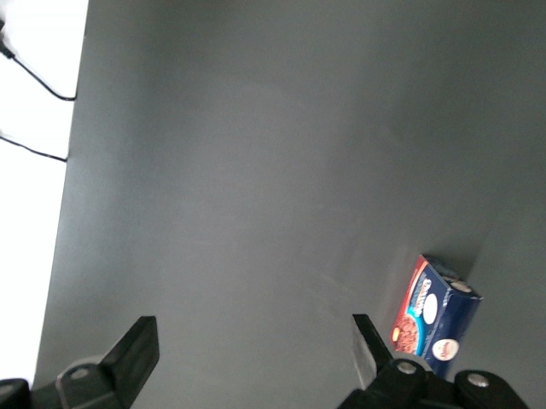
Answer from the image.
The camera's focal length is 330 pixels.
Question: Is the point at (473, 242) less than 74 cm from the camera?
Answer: Yes.

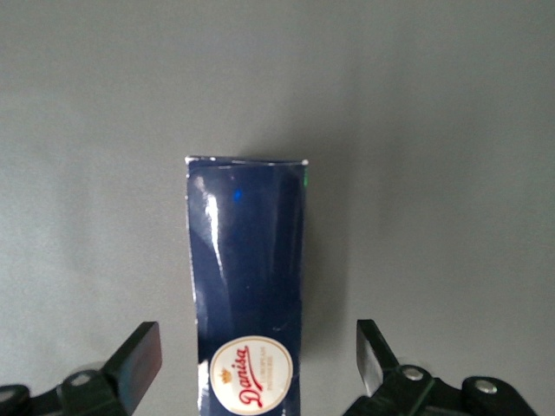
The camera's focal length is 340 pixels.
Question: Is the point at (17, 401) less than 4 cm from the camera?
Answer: No.

